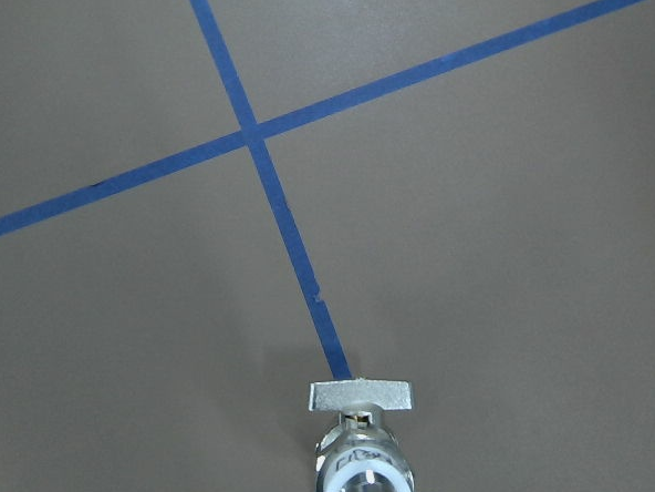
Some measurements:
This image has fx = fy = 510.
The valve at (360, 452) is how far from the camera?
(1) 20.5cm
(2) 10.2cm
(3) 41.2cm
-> (1)
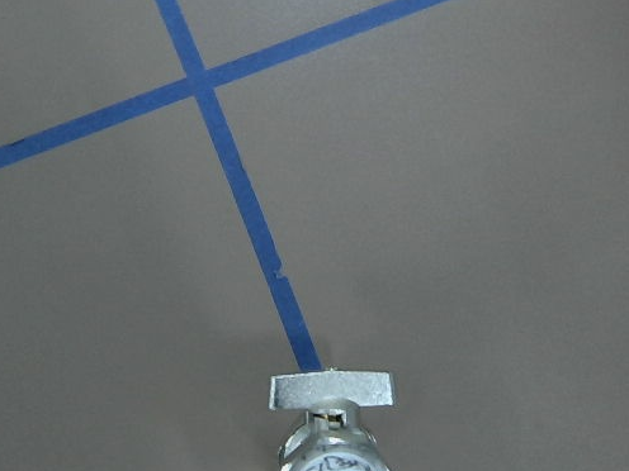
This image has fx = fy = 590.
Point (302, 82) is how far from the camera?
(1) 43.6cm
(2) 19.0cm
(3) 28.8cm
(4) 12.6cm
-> (3)
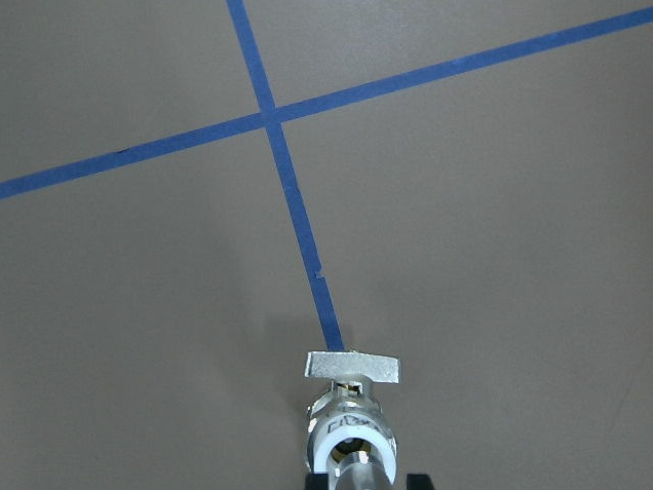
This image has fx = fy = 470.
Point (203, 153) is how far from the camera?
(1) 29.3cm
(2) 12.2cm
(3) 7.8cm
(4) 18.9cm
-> (1)
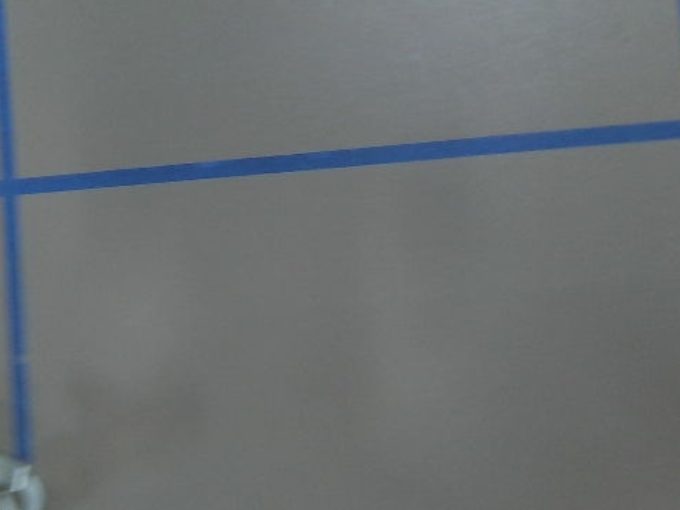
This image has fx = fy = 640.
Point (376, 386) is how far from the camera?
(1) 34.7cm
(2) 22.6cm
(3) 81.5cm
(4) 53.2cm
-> (1)
